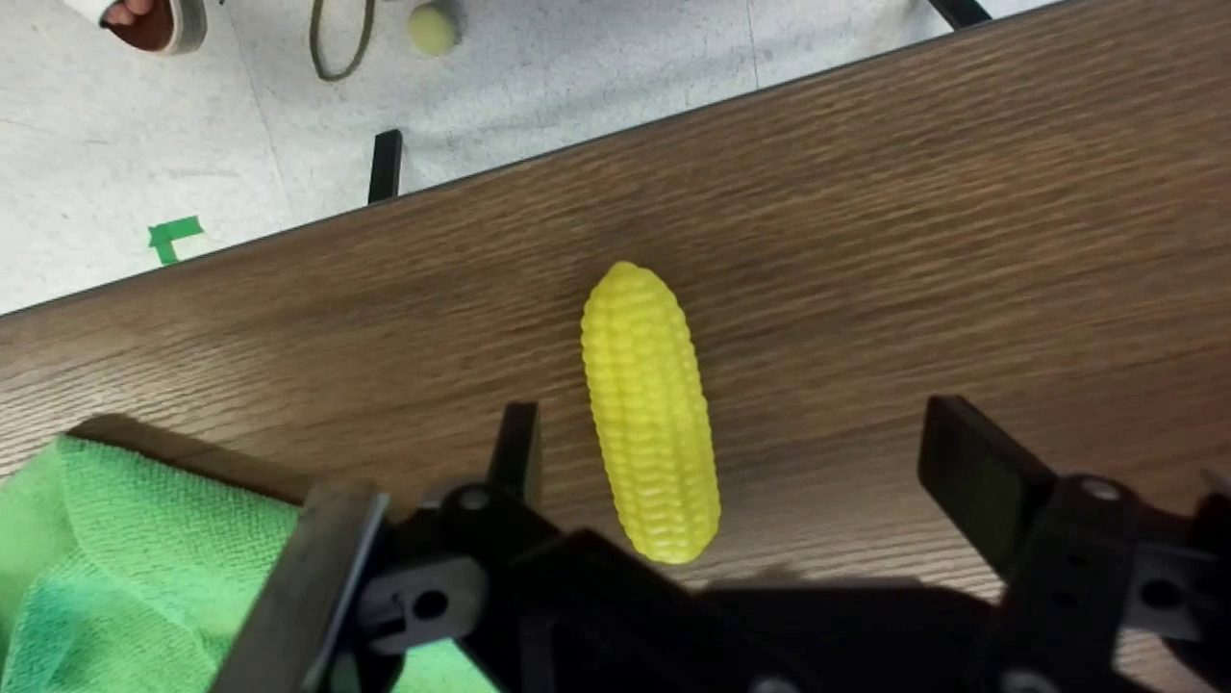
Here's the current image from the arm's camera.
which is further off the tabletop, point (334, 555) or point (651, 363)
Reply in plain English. Point (334, 555) is higher.
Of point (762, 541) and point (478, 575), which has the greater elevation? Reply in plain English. It's point (478, 575).
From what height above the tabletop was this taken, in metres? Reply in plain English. It's 0.207 metres up.
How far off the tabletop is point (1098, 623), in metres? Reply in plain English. It's 0.141 metres up.
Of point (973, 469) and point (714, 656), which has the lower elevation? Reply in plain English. Point (973, 469) is lower.
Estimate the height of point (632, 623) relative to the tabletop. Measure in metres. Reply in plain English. Its height is 0.141 metres.
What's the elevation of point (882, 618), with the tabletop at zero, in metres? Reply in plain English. It's 0.134 metres up.
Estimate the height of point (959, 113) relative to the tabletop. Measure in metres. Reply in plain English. Its height is 0.000 metres.
